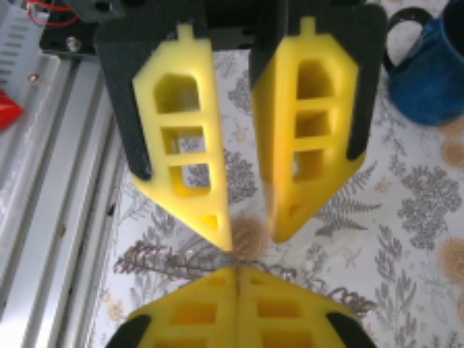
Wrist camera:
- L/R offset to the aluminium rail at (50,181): 16.2 centimetres left.
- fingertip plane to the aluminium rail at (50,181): 15.3 centimetres.
